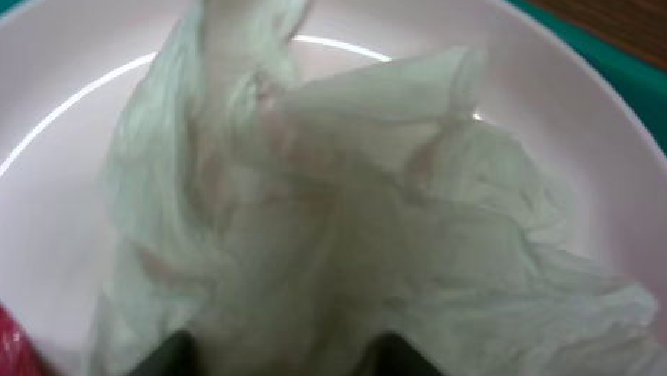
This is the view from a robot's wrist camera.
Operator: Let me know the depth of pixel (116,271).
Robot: 0.106 metres.
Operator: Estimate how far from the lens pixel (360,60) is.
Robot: 0.120 metres.
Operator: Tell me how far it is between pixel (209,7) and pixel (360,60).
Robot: 0.039 metres.
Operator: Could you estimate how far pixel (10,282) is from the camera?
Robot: 0.103 metres.
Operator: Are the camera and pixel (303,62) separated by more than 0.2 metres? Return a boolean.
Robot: False
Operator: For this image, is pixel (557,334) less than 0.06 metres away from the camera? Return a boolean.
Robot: False
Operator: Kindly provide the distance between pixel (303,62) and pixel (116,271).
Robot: 0.068 metres.
